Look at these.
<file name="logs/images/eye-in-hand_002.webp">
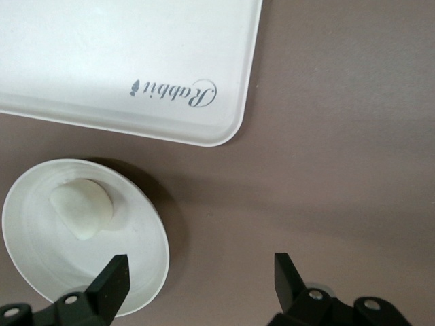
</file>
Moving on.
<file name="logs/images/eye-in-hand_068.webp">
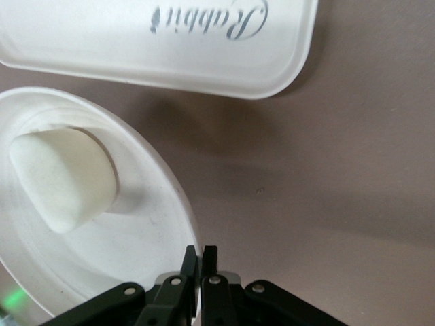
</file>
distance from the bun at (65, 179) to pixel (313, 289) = 22.8 cm
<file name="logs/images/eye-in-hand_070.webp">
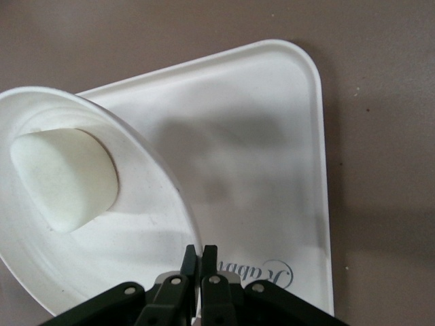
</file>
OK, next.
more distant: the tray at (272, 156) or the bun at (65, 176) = the tray
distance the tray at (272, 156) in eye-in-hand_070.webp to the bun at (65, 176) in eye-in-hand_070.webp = 13.3 cm
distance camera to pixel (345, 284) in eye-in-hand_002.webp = 28.9 cm
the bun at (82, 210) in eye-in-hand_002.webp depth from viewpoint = 26.4 cm
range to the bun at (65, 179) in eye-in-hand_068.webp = 16.0 cm
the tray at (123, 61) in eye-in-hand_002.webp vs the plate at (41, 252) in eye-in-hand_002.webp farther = the plate
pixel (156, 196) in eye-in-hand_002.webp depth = 29.4 cm
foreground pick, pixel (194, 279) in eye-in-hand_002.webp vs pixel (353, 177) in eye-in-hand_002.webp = pixel (353, 177) in eye-in-hand_002.webp
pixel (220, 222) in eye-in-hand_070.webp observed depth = 22.3 cm
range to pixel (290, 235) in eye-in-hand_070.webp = 19.4 cm
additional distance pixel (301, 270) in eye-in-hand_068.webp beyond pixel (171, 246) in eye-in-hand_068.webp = 5.8 cm
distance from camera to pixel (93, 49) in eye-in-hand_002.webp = 25.7 cm
